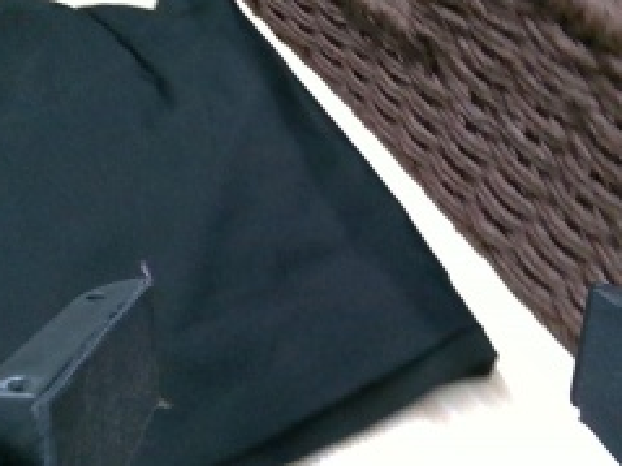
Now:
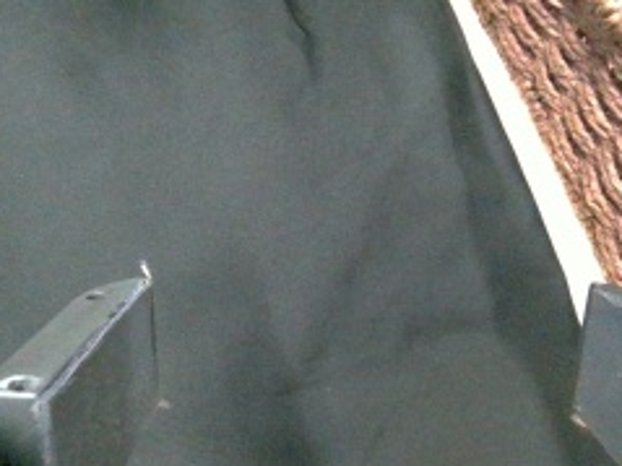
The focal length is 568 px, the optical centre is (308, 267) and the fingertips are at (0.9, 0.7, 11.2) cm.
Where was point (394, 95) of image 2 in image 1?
[232, 100]
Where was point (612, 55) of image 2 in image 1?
[383, 36]
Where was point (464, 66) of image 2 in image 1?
[287, 78]
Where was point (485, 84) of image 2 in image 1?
[307, 89]
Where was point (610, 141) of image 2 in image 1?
[404, 99]
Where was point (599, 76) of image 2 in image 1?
[381, 56]
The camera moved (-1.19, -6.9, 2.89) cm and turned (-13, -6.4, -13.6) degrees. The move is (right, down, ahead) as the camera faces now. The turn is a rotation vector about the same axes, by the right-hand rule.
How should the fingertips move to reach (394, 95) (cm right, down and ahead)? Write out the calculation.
In image 1: (232, 100)
Lens distortion: small
Without the rotation = (232, 100) rotated by (13, 6.4, 13.6) degrees = (353, -58)
Parallax in y = -58 - 95 = -153 px
Pixels from centre = -58 - 267 = -325 px
Depth = (focal length · move down - pixels from centre · move ahead) / parallax = (568 · (-6.9) - (-325) · 2.89) / (-153) = (-3919.2 - (-939.25)) / (-153) = -2979.95 / (-153) = 19.5 cm
Right of the camera = (x - centre x) · depth / focal length = (394 - 308) · 19.5 / 568 = 3.0 cm
Down from the camera = (y - centre y) · depth / focal length = (95 - 267) · 19.5 / 568 = -5.9 cm
Offset = (right, down, depth) - fingertips = (3.0, -5.9, 19.5) - (0.9, 0.7, 11.2) = (2.1, -6.6, 8.3) cm
Between the fingers? no
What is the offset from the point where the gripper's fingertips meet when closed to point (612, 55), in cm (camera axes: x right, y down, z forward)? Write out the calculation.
In image 1: (383, 36)
Lens distortion: small
Without the rotation = (383, 36) rotated by (13, 6.4, 13.6) degrees = (541, -103)
Parallax in y = -103 - 55 = -158 px
Pixels from centre = -103 - 267 = -370 px
Depth = (focal length · move down - pixels from centre · move ahead) / parallax = (568 · (-6.9) - (-370) · 2.89) / (-158) = (-3919.2 - (-1069.3)) / (-158) = -2849.9 / (-158) = 18.0 cm
Right of the camera = (x - centre x) · depth / focal length = (612 - 308) · 18.0 / 568 = 9.6 cm
Down from the camera = (y - centre y) · depth / focal length = (55 - 267) · 18.0 / 568 = -6.7 cm
Offset = (right, down, depth) - fingertips = (9.6, -6.7, 18.0) - (0.9, 0.7, 11.2) = (8.7, -7.4, 6.8) cm
Between the fingers? no
